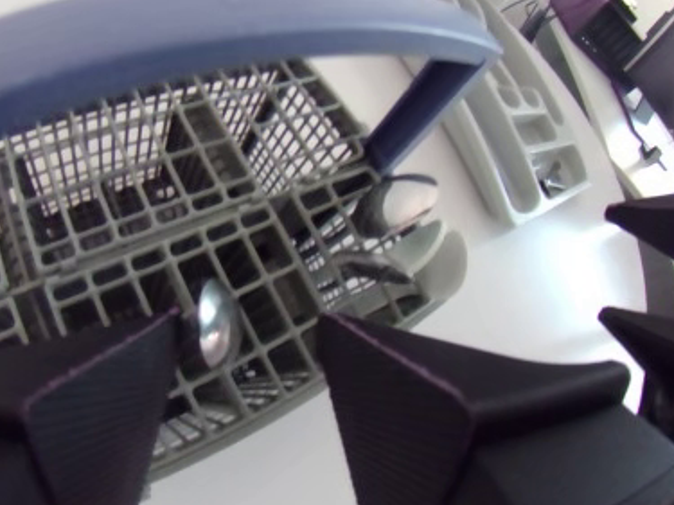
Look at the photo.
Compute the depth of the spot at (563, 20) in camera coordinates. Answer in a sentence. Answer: The z-distance from the camera to the spot at (563, 20) is 983 millimetres.
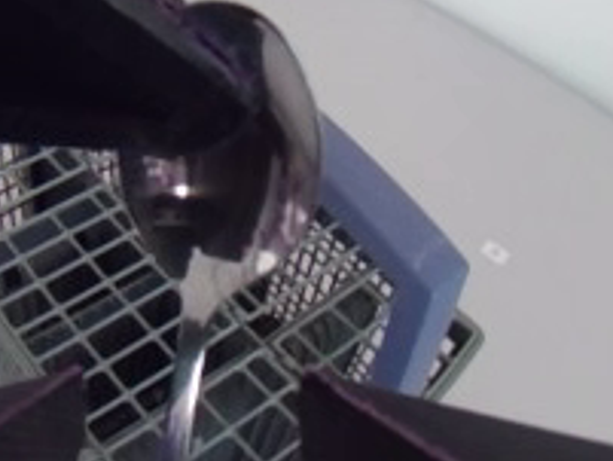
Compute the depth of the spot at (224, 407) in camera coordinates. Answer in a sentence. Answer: The z-distance from the camera to the spot at (224, 407) is 227 millimetres.
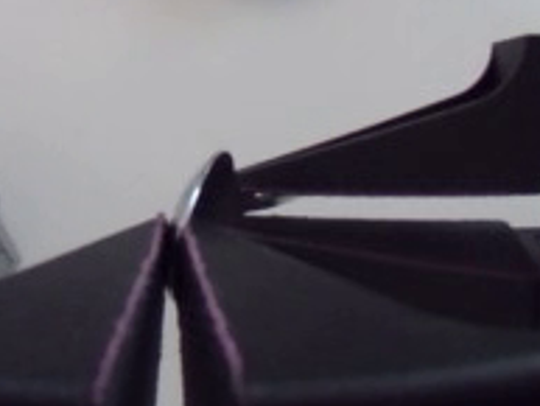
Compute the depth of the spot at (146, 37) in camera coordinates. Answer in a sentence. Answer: The z-distance from the camera to the spot at (146, 37) is 383 millimetres.
